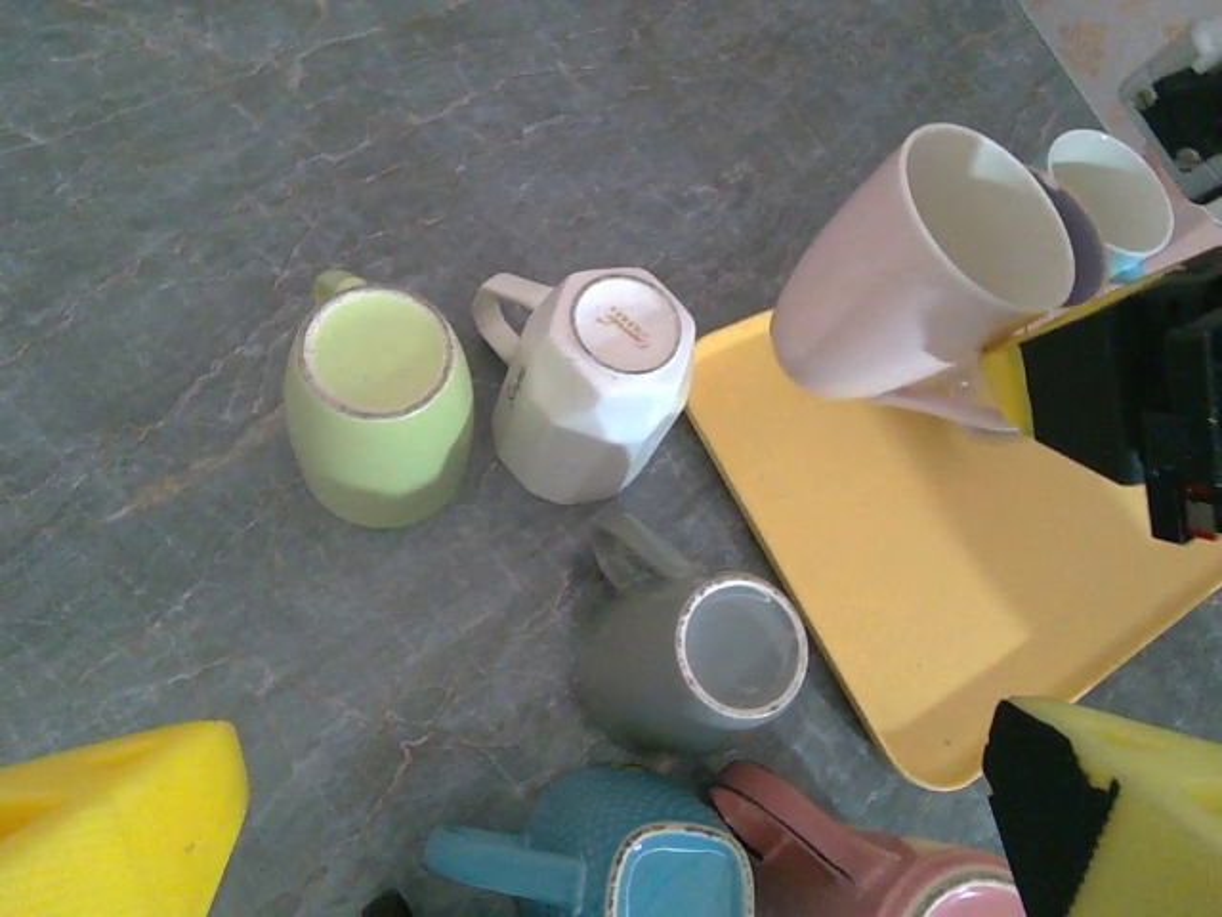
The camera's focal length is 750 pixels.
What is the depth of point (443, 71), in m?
0.465
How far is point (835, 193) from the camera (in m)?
0.508
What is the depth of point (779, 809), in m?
0.294
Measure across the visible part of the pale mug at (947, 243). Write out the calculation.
Physical size: about 10.4 cm
Endpoints: (881, 395), (992, 142)
Apparent size = sqrt((992 - 881)^2 + (395 - 142)^2) = 276 px
